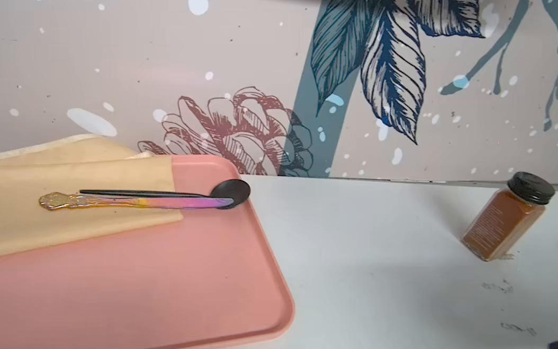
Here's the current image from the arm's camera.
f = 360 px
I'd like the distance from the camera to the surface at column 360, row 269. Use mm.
438 mm
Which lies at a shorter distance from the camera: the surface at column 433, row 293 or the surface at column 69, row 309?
the surface at column 69, row 309
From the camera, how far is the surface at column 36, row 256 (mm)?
318 mm
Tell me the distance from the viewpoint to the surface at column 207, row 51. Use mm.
446 mm
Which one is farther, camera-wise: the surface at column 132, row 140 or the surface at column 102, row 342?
the surface at column 132, row 140
